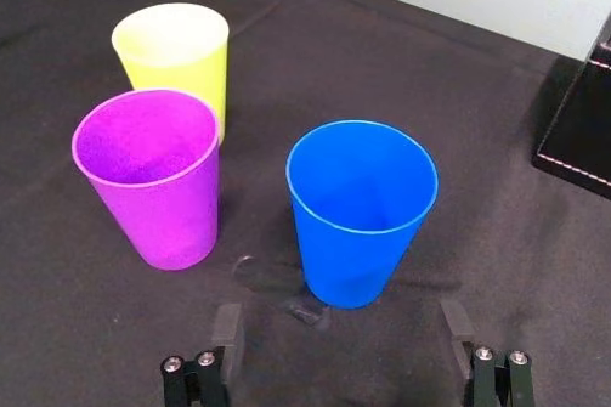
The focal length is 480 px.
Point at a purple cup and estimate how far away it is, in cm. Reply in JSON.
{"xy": [147, 143], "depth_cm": 25.0}
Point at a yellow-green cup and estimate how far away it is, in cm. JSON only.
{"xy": [171, 45], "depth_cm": 29.8}
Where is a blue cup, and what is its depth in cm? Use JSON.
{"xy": [362, 179], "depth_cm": 24.4}
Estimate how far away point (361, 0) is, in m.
0.463
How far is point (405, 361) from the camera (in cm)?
22.9
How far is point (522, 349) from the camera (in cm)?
23.4
